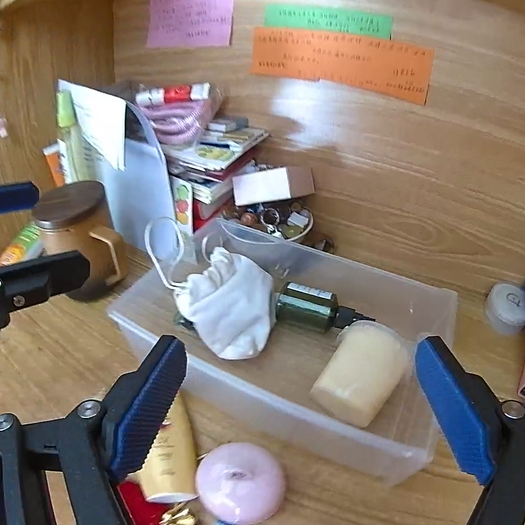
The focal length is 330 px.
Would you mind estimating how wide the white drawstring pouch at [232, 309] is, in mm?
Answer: 84
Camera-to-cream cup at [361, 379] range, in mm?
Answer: 228
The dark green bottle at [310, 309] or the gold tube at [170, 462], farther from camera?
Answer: dark green bottle
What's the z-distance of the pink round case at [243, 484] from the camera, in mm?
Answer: 173
